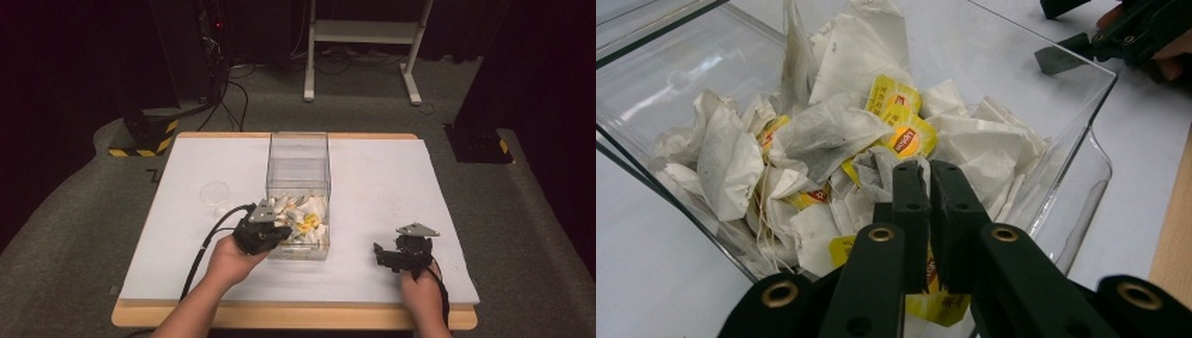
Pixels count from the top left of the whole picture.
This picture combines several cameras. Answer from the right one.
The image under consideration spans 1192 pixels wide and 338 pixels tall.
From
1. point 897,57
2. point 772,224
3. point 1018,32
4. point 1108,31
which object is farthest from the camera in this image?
point 1018,32

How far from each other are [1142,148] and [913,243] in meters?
0.239

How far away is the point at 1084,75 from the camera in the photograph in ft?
0.854

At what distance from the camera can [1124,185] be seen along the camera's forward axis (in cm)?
21.0

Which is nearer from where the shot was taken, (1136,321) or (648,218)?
(1136,321)

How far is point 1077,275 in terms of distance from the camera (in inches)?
6.93

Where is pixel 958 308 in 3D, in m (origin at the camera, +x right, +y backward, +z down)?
(0.016, -0.076, 0.035)

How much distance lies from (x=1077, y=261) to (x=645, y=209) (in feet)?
0.859

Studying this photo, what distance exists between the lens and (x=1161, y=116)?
24.6 cm

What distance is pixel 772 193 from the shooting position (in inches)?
5.04

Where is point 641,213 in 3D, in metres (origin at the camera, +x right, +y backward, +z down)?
(-0.151, -0.181, 0.027)

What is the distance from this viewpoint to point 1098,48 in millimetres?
227

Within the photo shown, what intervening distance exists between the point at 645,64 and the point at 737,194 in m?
0.202

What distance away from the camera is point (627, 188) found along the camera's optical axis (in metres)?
0.189

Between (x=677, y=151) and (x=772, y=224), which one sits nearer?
(x=772, y=224)

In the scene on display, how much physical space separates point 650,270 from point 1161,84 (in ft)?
1.327

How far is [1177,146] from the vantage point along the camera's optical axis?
0.231 metres
